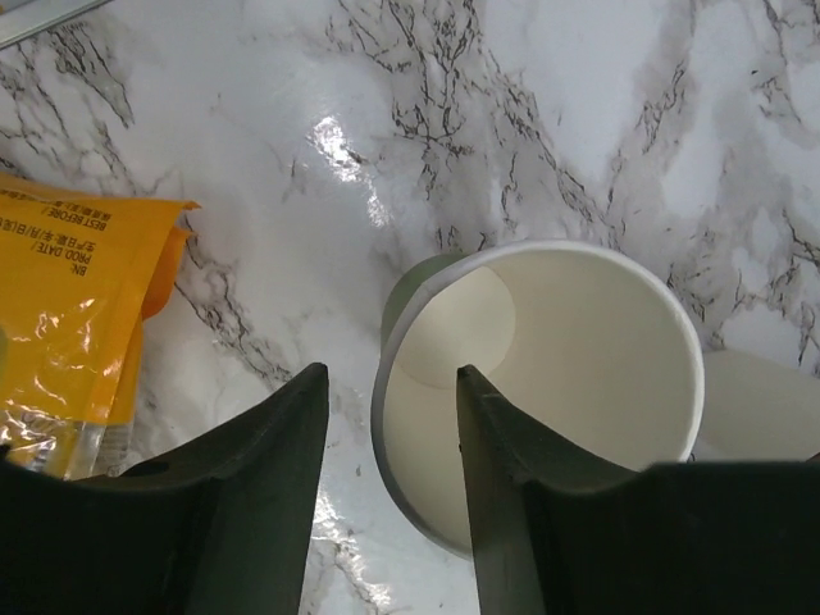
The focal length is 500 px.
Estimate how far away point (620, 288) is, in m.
0.135
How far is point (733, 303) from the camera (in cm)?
25.4
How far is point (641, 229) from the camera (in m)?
0.239
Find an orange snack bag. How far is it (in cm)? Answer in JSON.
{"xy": [92, 262], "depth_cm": 15.0}
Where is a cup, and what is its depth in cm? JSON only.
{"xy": [584, 340], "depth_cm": 17.1}
